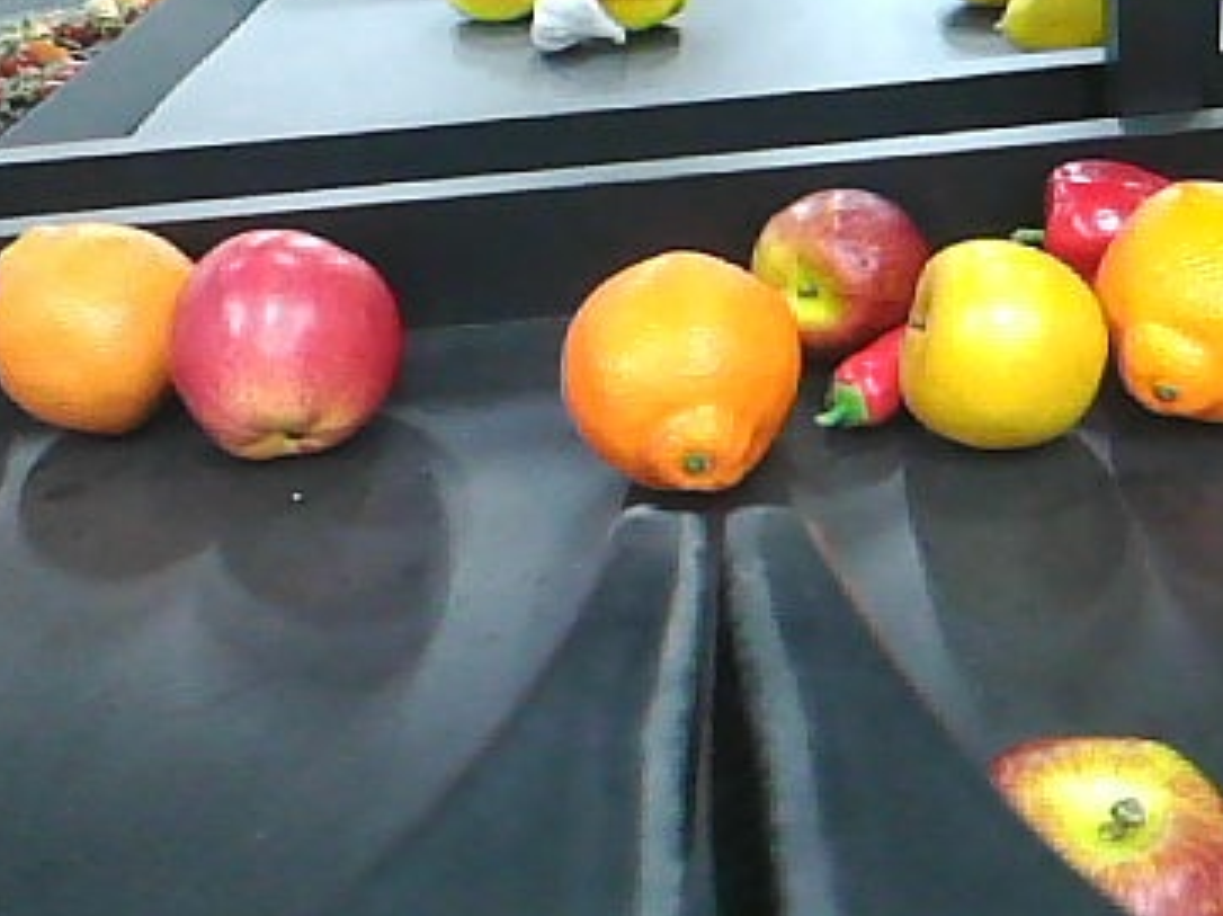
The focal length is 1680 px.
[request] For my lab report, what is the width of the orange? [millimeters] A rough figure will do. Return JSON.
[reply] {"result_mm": 92}
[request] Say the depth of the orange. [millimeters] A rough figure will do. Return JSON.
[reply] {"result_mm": 638}
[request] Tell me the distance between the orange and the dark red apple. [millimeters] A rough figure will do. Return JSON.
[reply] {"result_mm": 299}
